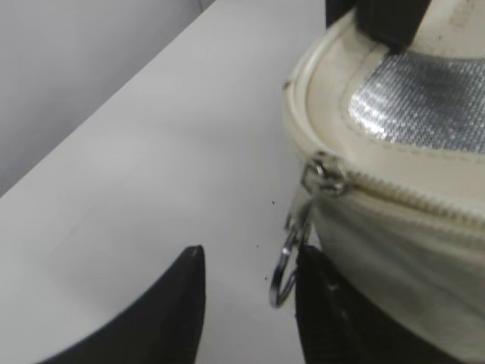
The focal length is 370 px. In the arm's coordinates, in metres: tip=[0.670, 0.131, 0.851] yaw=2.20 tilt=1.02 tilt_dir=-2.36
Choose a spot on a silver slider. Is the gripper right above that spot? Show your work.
Silver slider: at (326, 173)
Going straight down, the gripper lands at: (291, 342)
Offset right in the picture ≈ 0.027 m
Offset up in the picture ≈ 0.009 m
Picture right, in the arm's axes = (cos(yaw), sin(yaw)) = (cos(2.20), sin(2.20)) = (-0.589, 0.808)
Picture up, in the arm's axes = (-sin(yaw), cos(yaw)) = (-0.808, -0.589)
Move = offset right * picture right + offset up * picture up = 0.027 * (-0.589, 0.808) + 0.009 * (-0.808, -0.589) = (-0.023, 0.017) m
Target = tip + move = (0.670, 0.131) + (-0.023, 0.017) = (0.647, 0.148) m
Distance to move = sqrt((-0.023)^2 + 0.017^2) = 0.029 m
Lined up (within 0.02 m)? 0.029 >= 0.02, so no
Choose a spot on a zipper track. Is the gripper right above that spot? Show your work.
Zipper track: at (409, 196)
Going straight down, the gripper lands at: (291, 342)
Offset right in the picture ≈ 0.042 m
Offset up in the picture ≈ -0.001 m
Picture right, in the arm's axes = (cos(yaw), sin(yaw)) = (cos(2.20), sin(2.20)) = (-0.589, 0.808)
Picture up, in the arm's axes = (-sin(yaw), cos(yaw)) = (-0.808, -0.589)
Move = offset right * picture right + offset up * picture up = 0.042 * (-0.589, 0.808) + (-0.001) * (-0.808, -0.589) = (-0.024, 0.035) m
Target = tip + move = (0.670, 0.131) + (-0.024, 0.035) = (0.646, 0.166) m
Distance to move = sqrt((-0.024)^2 + 0.035^2) = 0.042 m
Lined up (within 0.02 m)? 0.042 >= 0.02, so no
